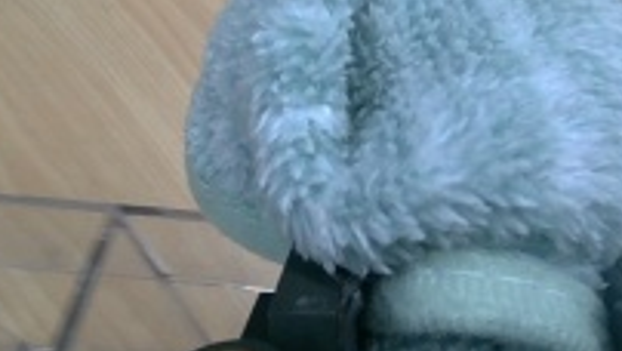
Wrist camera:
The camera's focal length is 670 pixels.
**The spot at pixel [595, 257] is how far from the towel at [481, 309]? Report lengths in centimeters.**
1.6 cm

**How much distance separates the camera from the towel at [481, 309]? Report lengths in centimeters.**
7.8 cm

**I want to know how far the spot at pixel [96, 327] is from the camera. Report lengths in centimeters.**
28.0 cm

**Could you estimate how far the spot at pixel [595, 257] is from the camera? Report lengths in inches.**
3.1 in

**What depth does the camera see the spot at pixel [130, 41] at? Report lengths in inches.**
14.2 in

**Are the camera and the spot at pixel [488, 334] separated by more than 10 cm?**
no

